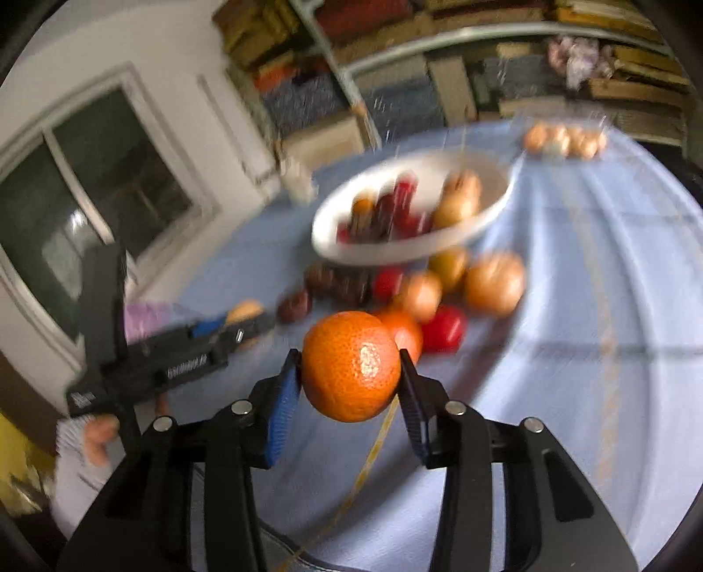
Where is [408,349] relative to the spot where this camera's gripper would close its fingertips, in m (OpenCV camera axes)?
(0.037, 0.000, 0.033)

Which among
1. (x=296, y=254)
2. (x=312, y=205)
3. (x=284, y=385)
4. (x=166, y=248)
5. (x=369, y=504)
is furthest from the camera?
(x=166, y=248)

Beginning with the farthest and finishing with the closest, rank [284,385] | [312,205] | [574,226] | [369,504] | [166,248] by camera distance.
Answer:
1. [166,248]
2. [312,205]
3. [574,226]
4. [369,504]
5. [284,385]

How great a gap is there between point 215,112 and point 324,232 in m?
1.505

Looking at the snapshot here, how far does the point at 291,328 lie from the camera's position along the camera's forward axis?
27.6 centimetres

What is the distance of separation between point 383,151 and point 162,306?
859mm

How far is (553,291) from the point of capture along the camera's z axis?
0.544ft

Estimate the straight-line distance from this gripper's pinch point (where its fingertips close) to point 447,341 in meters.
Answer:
0.074

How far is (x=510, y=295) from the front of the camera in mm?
163

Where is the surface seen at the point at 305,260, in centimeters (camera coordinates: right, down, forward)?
(-5.7, -4.1, 36.5)

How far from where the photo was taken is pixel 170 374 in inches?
4.99

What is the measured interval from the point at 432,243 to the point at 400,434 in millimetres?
148

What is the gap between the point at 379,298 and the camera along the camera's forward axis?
0.731 ft

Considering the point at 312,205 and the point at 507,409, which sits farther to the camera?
the point at 312,205

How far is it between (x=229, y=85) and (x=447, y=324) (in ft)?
6.040

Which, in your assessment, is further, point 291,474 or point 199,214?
point 199,214

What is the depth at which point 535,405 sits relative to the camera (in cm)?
12.2

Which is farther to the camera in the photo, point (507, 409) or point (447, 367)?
point (447, 367)

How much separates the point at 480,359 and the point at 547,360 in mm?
49

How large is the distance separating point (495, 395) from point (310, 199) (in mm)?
506

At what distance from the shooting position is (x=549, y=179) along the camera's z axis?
0.259 meters

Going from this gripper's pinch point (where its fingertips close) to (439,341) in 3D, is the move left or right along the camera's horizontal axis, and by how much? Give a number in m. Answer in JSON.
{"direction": "right", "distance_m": 0.059}

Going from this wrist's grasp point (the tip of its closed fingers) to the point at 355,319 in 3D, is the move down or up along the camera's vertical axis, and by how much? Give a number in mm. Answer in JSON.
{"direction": "up", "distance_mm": 25}

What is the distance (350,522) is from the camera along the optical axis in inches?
4.64

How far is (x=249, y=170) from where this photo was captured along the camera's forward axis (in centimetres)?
146.5

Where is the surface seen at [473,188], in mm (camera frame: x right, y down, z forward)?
(132, -106, 246)

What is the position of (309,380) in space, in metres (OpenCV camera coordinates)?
(-0.014, 0.033, 0.095)
